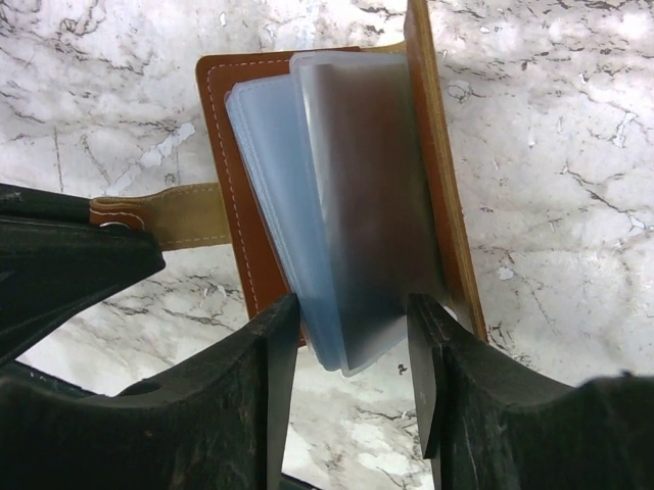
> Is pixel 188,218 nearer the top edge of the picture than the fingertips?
Yes.
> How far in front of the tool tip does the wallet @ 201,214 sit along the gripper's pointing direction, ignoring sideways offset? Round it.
Projected onto the approach axis, the distance from the fingertips to the wallet @ 201,214 comes to 2 cm.
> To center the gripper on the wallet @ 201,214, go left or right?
Compared with the jaws, the wallet @ 201,214 is off to the left.
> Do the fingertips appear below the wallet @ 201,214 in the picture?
Yes.
